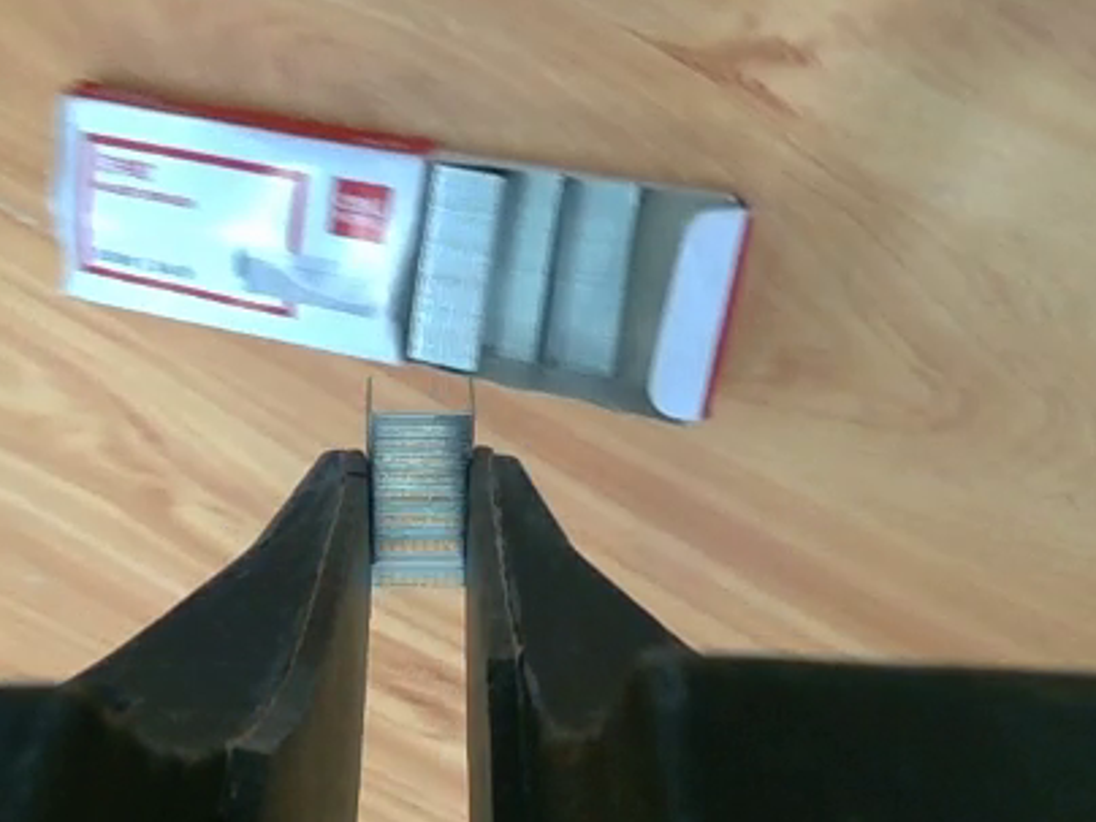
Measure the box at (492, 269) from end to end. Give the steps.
Actual size ≈ 12.1 cm
Edges: (57, 192), (730, 312)
Size in the image = √((730 − 57)² + (312 − 192)²) = 684 px
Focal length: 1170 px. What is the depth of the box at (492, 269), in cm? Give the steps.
Depth = focal length × actual size ÷ size in the image = 1170 × 12.1 ÷ 684 = 20.7 cm
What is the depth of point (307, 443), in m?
0.232
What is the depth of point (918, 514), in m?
0.204
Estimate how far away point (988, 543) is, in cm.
20.3
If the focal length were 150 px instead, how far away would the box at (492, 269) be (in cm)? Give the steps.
Depth = focal length × actual size ÷ size in the image = 150 × 12.1 ÷ 684 = 2.7 cm
